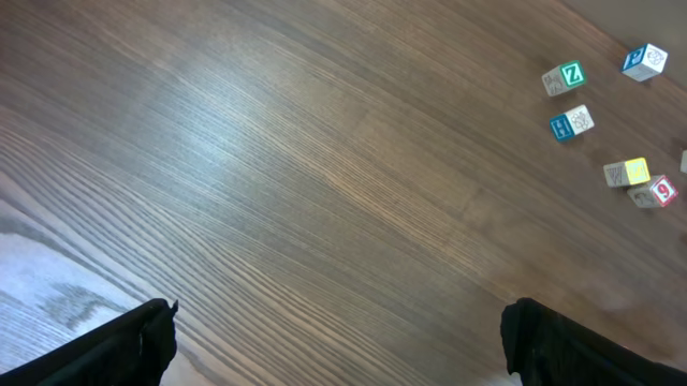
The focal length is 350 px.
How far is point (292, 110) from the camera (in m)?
0.41
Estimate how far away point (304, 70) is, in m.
0.41
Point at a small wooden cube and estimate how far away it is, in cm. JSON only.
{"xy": [652, 194], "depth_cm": 42.7}
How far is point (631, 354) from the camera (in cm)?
6.3
